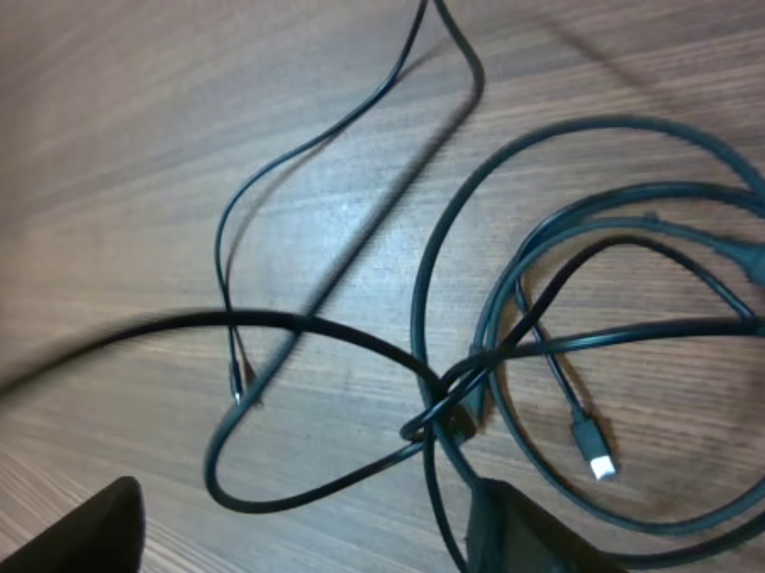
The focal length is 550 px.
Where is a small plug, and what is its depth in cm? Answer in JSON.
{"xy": [589, 438], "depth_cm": 21.8}
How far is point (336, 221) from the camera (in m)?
0.306
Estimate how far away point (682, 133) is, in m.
0.204
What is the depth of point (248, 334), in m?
0.347
